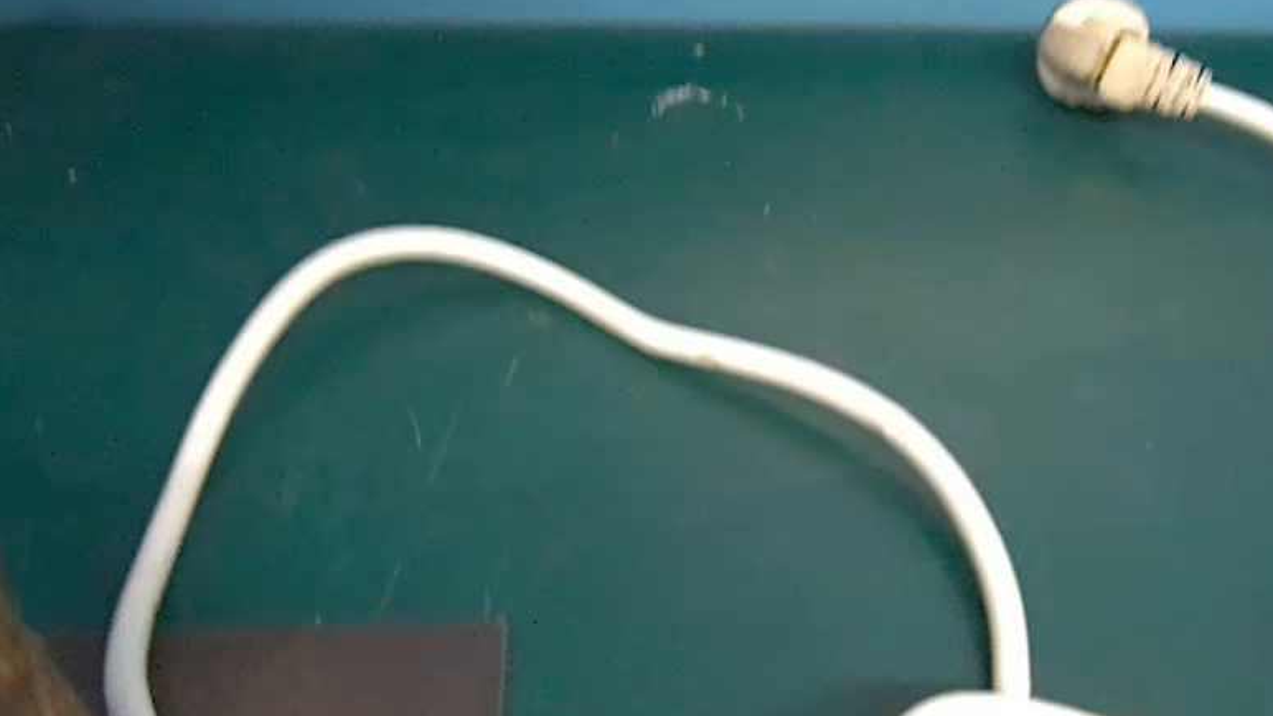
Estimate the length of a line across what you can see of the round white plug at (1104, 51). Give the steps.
Actual span ≈ 4.2 cm
Edge pixels: (1036, 46), (1184, 58)
Span in the image = √((1184 - 1036)² + (58 - 46)²) = 148 px
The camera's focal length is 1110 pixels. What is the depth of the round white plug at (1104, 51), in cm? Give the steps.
Depth = focal length · actual span / span in the image = 1110 · 4.2 / 148 = 31.5 cm
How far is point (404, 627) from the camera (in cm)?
22.0
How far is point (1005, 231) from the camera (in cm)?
30.7
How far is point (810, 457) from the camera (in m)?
0.25
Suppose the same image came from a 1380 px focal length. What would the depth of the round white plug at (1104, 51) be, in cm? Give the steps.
Depth = focal length · actual span / span in the image = 1380 · 4.2 / 148 = 39.2 cm
